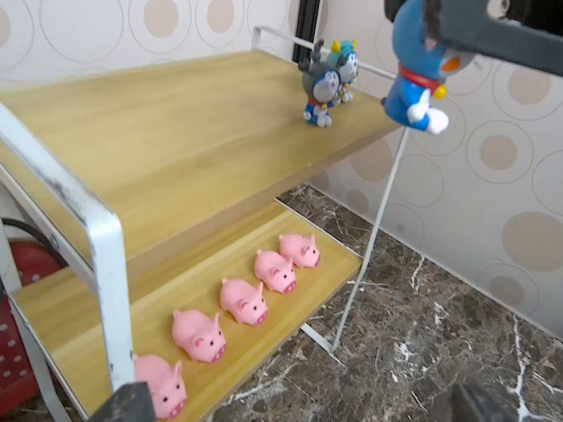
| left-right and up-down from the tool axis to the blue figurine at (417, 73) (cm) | 4.0 to the right and 6.3 up |
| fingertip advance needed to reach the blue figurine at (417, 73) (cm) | 6.8 |
